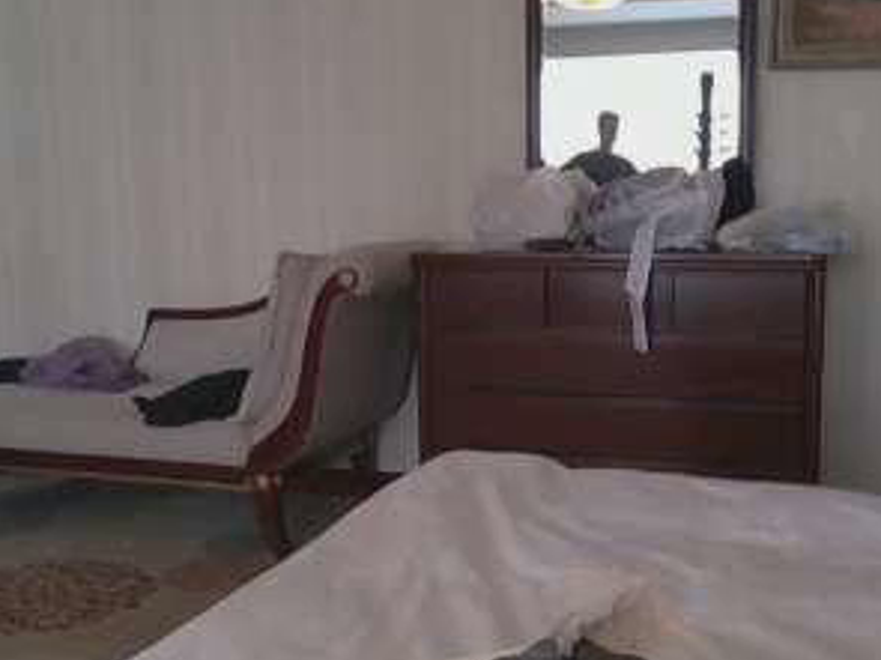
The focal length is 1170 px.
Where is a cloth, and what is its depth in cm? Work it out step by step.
Location: (88, 365)
Edge pixels: (28, 364), (129, 364)
Apparent span = 129 - 28 = 101 px
Real span ~ 34.5 cm
Distance from the camera = focal length * real span / apparent span = 1170 * 34.5 / 101 = 399.7 cm
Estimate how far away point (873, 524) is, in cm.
157.9
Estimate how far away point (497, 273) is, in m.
3.357
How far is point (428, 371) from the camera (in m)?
3.479
